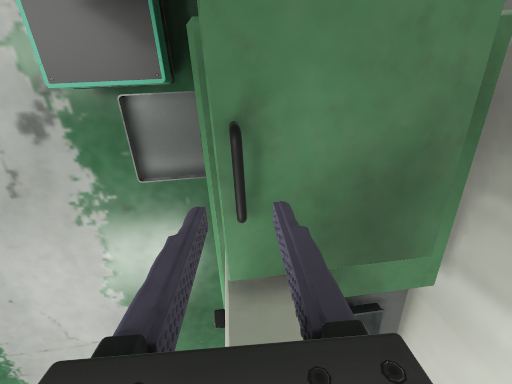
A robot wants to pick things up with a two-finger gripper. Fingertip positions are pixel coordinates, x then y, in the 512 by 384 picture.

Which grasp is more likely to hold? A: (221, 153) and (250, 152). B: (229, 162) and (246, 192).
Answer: A

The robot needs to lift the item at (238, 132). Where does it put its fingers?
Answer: [[222, 172], [252, 170]]

